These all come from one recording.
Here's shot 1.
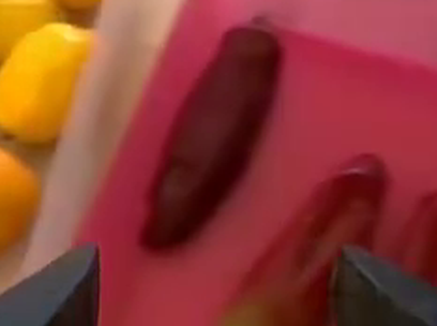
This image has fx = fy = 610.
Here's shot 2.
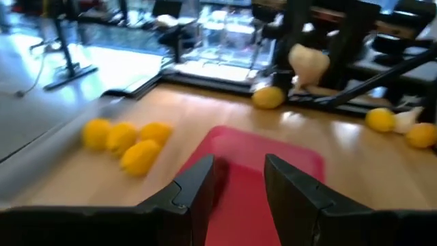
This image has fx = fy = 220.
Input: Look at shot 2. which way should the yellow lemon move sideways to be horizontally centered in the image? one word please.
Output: right
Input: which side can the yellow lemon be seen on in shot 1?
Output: left
